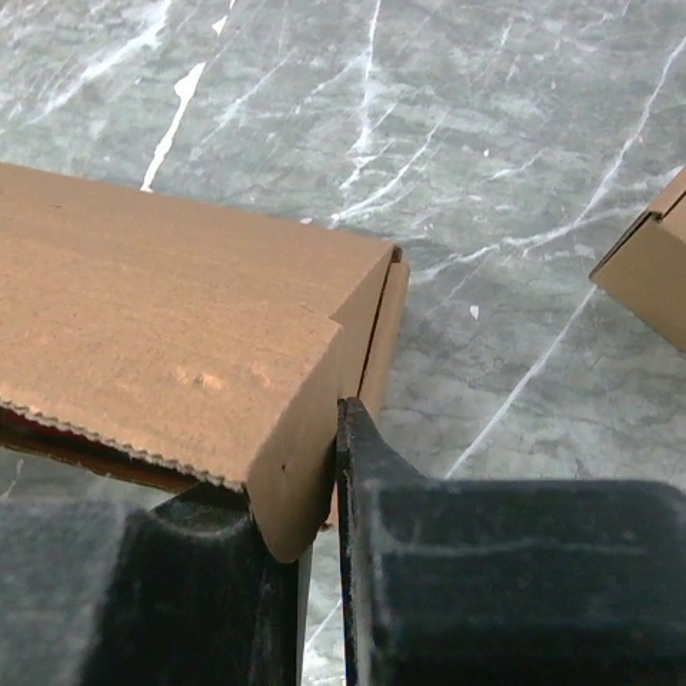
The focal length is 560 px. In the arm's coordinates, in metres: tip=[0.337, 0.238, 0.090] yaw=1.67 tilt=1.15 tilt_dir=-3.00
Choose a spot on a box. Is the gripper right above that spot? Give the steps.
Box: at (186, 339)
Going straight down, the gripper lands at: (339, 402)
Offset right in the picture ≈ -0.019 m
Offset up in the picture ≈ 0.002 m
Picture right, in the arm's axes = (cos(yaw), sin(yaw)) = (cos(1.67), sin(1.67)) = (-0.099, 0.995)
Picture up, in the arm's axes = (-sin(yaw), cos(yaw)) = (-0.995, -0.099)
Move = offset right * picture right + offset up * picture up = -0.019 * (-0.099, 0.995) + 0.002 * (-0.995, -0.099) = (0.000, -0.019) m
Target = tip + move = (0.337, 0.238) + (0.000, -0.019) = (0.337, 0.219) m
Length of the move = sqrt(0.000^2 + (-0.019)^2) = 0.019 m
Lined up (within 0.02 m)? 0.019 < 0.02, so yes
